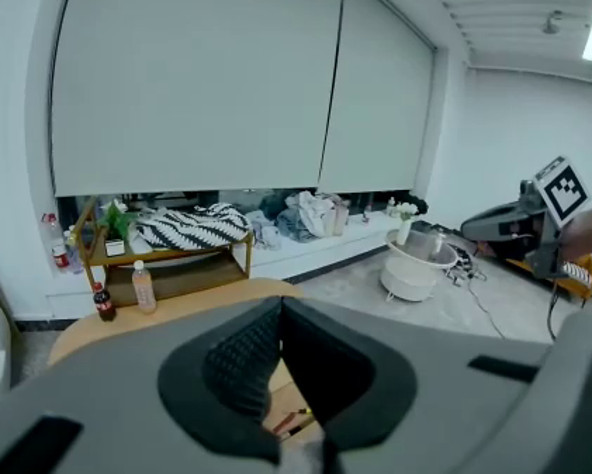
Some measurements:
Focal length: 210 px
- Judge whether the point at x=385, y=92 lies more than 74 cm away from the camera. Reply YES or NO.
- YES.
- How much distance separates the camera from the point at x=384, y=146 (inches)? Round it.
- The camera is 78 in from the point at x=384, y=146.
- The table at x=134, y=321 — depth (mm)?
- 668 mm.
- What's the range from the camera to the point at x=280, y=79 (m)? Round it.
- Roughly 1.11 m.
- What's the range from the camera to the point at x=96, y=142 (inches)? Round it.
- I'd estimate 29 in.
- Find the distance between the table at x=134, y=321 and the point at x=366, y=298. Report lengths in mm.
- ~1595 mm
